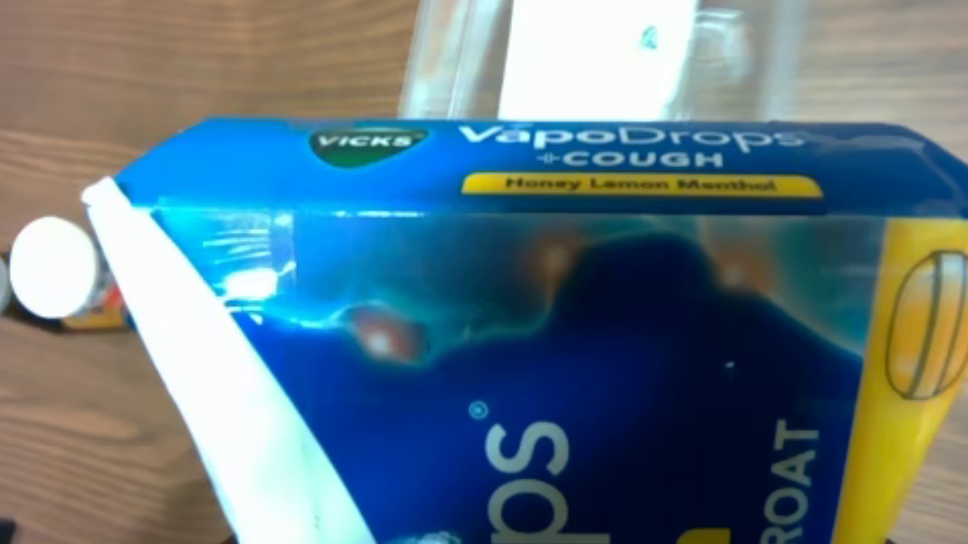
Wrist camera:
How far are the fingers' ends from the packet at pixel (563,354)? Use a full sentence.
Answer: Measured at the fingertips, my distance to the packet at pixel (563,354) is 52mm.
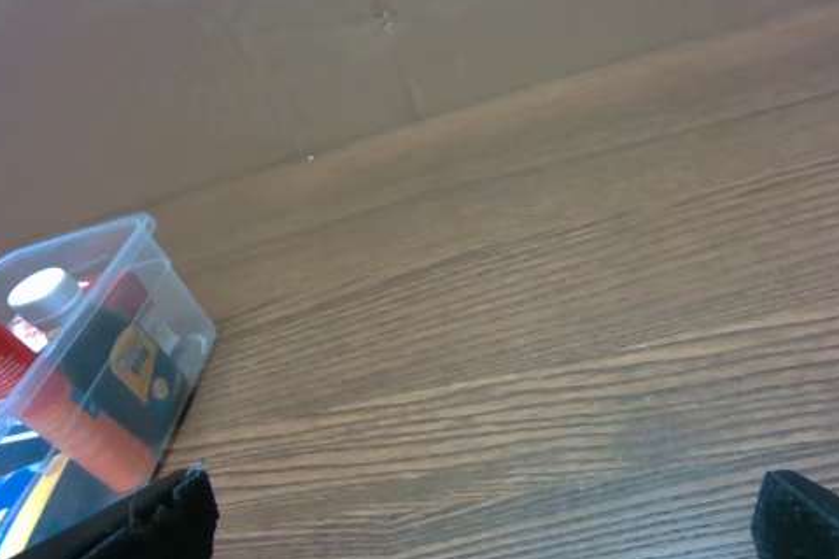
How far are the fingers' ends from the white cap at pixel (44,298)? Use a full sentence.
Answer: Measured at the fingertips, my distance to the white cap at pixel (44,298) is 307mm.
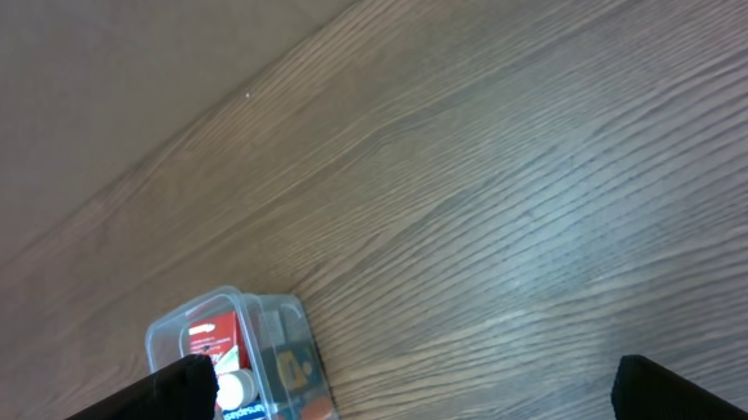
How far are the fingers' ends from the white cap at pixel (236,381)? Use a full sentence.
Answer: Measured at the fingertips, my distance to the white cap at pixel (236,381) is 360mm.
